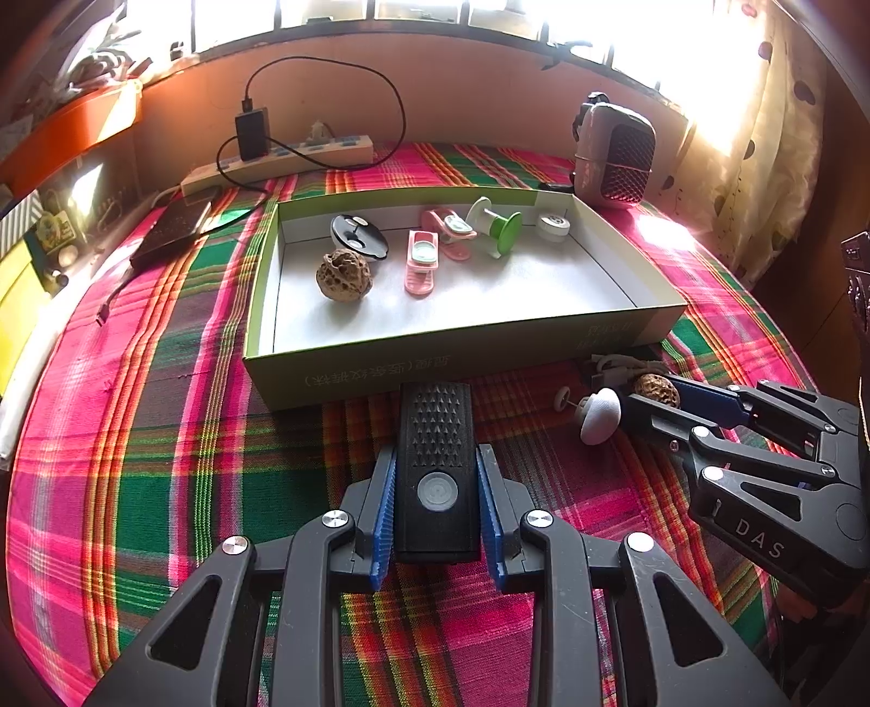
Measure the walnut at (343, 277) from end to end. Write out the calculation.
Physical size ≈ 2.7 cm
Edges: (334, 300), (355, 252)
Apparent size = √((355 - 334)² + (300 - 252)²) = 52 px
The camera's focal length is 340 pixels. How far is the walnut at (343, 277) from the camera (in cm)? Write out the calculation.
Depth = focal length · physical size / apparent size = 340 · 2.7 / 52 = 17.7 cm
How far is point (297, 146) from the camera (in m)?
0.342
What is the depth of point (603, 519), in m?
0.118
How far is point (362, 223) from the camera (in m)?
0.192
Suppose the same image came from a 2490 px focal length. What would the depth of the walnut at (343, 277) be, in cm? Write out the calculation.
Depth = focal length · physical size / apparent size = 2490 · 2.7 / 52 = 129.3 cm
